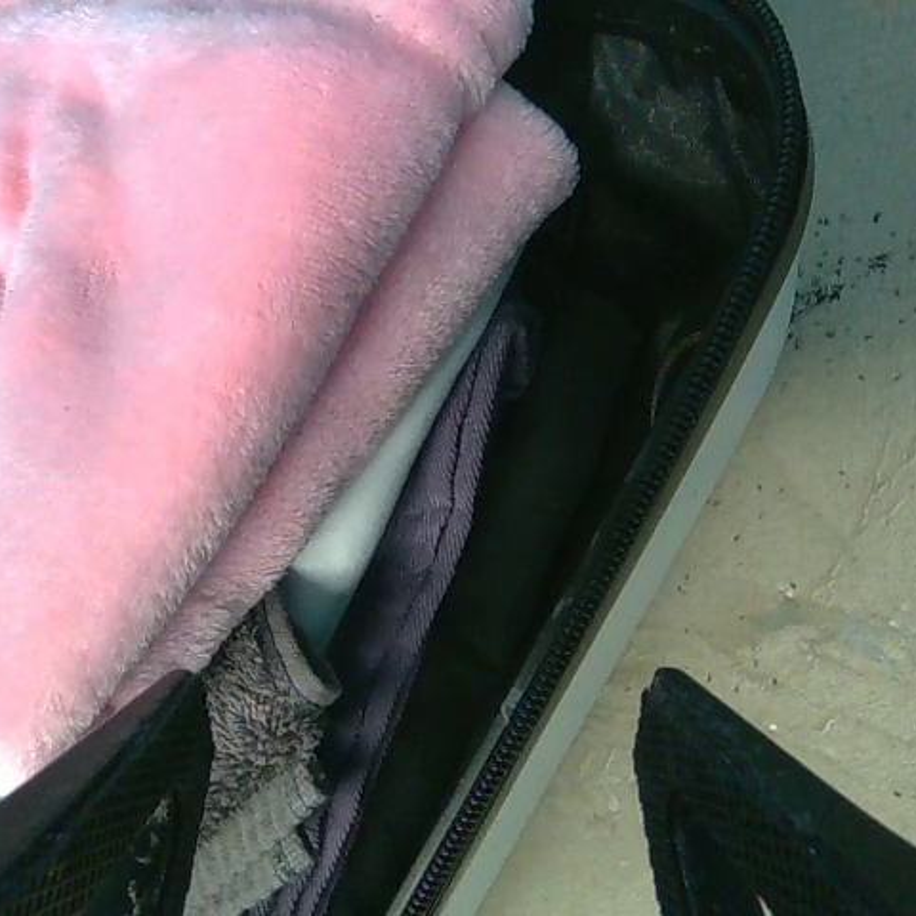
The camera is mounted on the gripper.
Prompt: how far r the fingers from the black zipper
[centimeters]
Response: 4.9 centimetres

